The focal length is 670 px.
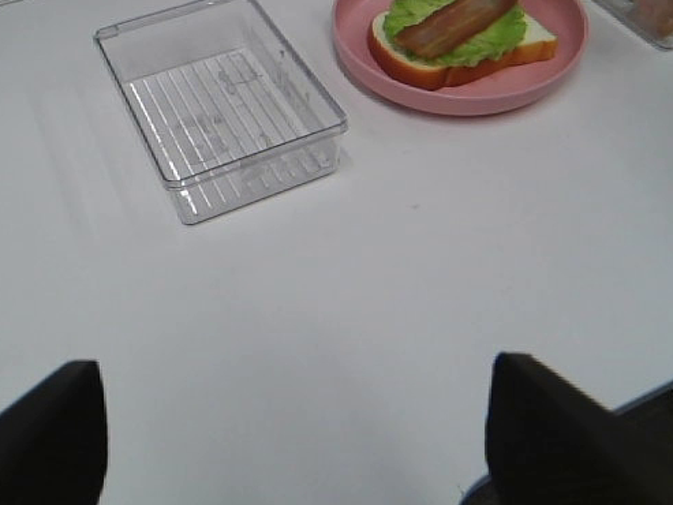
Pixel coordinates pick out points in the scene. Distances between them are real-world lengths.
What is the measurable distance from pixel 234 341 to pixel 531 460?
0.315 metres

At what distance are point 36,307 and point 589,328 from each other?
340 millimetres

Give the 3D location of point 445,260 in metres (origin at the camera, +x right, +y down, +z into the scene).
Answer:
(0.071, 0.005, 0.447)

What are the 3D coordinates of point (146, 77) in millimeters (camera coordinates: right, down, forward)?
(-161, -149, 560)

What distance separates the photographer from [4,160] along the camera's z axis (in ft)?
1.631

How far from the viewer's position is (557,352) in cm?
40.7

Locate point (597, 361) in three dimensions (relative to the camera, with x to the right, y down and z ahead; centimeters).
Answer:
(15.0, 6.2, 40.5)

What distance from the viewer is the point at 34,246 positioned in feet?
1.470

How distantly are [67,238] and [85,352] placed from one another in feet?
0.308

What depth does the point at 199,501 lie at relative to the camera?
349 mm

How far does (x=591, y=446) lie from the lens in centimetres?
9.0

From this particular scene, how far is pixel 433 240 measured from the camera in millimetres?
457

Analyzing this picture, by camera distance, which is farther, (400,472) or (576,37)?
(576,37)

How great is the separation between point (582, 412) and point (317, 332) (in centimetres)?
31.8

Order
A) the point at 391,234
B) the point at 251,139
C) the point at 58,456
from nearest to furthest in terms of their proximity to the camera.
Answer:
the point at 58,456 < the point at 391,234 < the point at 251,139

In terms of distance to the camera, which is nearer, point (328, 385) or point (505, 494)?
point (505, 494)

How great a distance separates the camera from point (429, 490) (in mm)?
356

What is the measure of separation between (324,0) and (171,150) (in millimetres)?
234

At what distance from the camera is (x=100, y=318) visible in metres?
0.414

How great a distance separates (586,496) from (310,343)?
0.321 m

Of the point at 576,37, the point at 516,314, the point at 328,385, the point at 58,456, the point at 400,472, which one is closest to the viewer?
the point at 58,456

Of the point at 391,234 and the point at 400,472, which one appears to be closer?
the point at 400,472

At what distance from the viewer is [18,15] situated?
614mm
